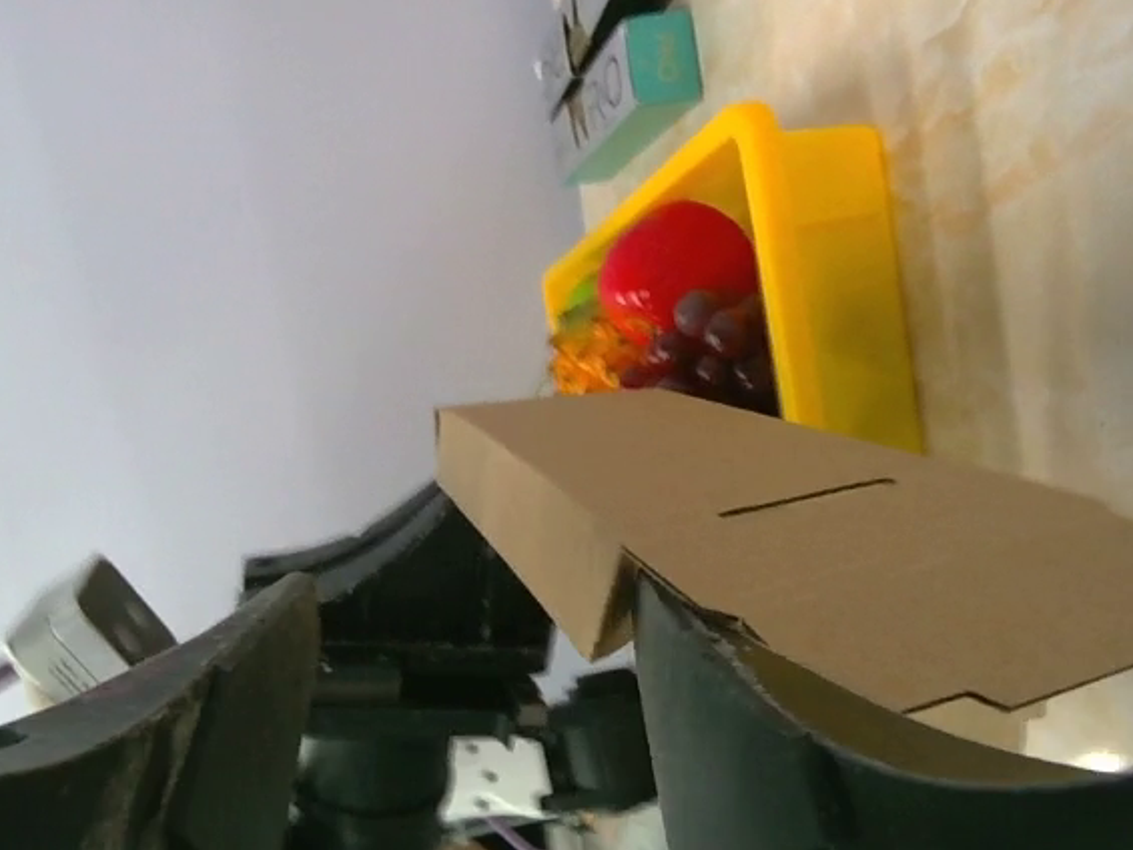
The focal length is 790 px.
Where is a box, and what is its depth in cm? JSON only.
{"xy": [642, 81], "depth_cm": 43.3}
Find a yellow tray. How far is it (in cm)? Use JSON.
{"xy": [807, 191], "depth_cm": 29.5}
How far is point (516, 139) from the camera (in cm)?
73.0
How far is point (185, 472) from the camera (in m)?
0.744
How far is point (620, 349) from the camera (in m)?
0.444
